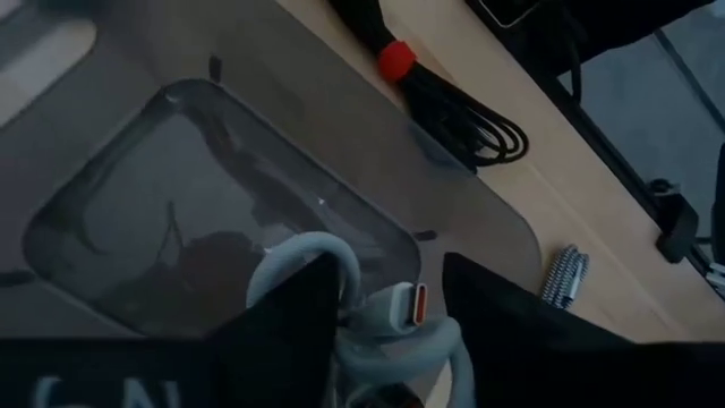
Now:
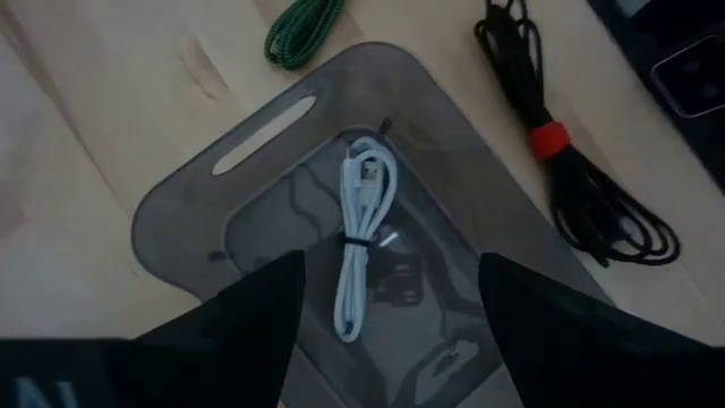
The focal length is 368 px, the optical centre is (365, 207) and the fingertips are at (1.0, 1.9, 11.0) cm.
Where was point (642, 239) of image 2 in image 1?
[498, 141]
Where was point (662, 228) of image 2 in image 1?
[510, 127]
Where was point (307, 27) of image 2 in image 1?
out of view
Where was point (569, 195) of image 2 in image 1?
[424, 110]
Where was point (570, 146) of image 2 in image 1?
[418, 64]
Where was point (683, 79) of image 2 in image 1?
out of view
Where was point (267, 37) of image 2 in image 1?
out of view
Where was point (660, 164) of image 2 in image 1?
[495, 74]
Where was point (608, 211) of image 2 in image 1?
[465, 120]
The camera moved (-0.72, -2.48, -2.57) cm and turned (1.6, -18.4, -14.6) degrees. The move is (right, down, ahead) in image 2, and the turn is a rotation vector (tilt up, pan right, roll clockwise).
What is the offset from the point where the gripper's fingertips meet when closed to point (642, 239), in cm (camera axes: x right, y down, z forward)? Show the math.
Same point in image 1: (498, 141)
Lens distortion: small
With the camera's turn undone = (498, 141) rotated by (-1.6, 18.4, 14.6) degrees = (668, 199)
Disparity in y = 199 - 239 = -40 px
Pixels from centre = 199 - 207 = -8 px
Depth = (focal length * move down - pixels from centre * move ahead) / disparity = (368 * (-2.48) - (-8) * (-2.57)) / (-40) = (-912.64 - 20.56) / (-40) = -933.2 / (-40) = 23.3 cm
Right of the camera ≈ 17.8 cm
Down from the camera ≈ 2.1 cm
From the fingertips = (right, down, depth) - fingertips = (17.8, 2.1, 23.3) - (1.0, 1.9, 11.0) = (16.8, 0.2, 12.3) cm
Would closing now pinch that exact spot? no
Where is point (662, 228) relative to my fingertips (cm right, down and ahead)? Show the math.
Same point in image 1: (510, 127)
Lens distortion: small
With the camera's turn undone = (510, 127) rotated by (-1.6, 18.4, 14.6) degrees = (690, 186)
Disparity in y = 186 - 228 = -42 px
Pixels from centre = 186 - 207 = -21 px
Depth = (focal length * move down - pixels from centre * move ahead) / disparity = (368 * (-2.48) - (-21) * (-2.57)) / (-42) = (-912.64 - 53.97) / (-42) = -966.61 / (-42) = 23.0 cm
Right of the camera ≈ 18.8 cm
Down from the camera ≈ 1.3 cm
From the fingertips = (right, down, depth) - fingertips = (18.8, 1.3, 23.0) - (1.0, 1.9, 11.0) = (17.8, -0.6, 12.0) cm
Would closing now pinch that exact spot? no
